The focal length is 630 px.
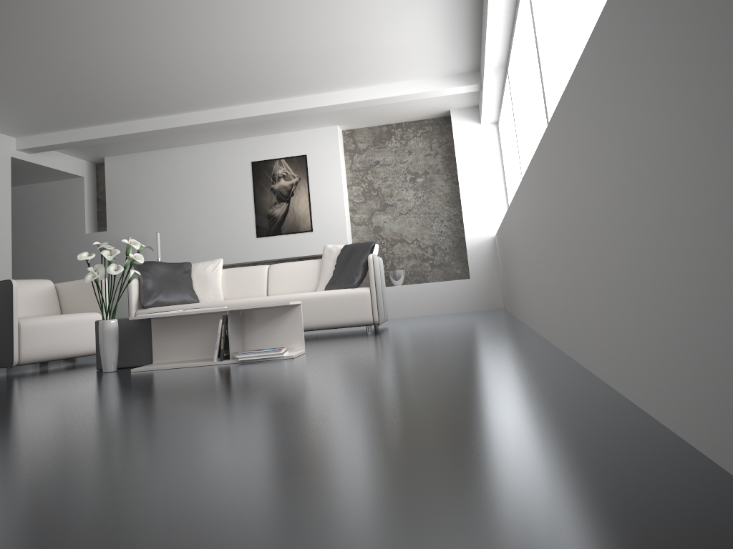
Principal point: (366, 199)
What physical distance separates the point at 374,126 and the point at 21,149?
14.0 ft

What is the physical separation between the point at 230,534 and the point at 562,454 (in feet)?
1.94

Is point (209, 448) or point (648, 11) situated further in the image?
point (209, 448)

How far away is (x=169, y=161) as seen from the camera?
8.43 m

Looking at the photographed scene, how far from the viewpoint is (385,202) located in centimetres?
816

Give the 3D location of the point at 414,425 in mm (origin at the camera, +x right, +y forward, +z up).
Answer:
(113, 1480, -533)

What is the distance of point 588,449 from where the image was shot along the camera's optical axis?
1136mm

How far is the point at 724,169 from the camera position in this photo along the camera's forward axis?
0.83m

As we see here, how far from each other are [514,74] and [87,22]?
11.7 ft

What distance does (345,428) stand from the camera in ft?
4.99

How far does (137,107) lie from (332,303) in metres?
3.11

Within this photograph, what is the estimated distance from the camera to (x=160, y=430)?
1.73m

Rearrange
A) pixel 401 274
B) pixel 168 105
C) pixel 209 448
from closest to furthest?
pixel 209 448 → pixel 168 105 → pixel 401 274

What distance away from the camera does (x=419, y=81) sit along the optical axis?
261 inches

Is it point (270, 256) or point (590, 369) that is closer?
point (590, 369)

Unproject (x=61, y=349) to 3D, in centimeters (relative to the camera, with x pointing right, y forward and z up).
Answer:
(-223, 462, -111)

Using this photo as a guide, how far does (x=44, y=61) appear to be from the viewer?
5.30 meters

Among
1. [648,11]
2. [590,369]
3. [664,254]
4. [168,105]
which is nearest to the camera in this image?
[648,11]

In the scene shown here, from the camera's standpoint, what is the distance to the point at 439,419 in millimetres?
1518

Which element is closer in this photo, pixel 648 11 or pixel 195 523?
pixel 195 523

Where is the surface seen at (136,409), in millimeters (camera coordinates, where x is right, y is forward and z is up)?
(-793, 2171, -725)

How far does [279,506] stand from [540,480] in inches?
16.2

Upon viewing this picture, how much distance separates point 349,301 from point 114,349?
6.85 ft
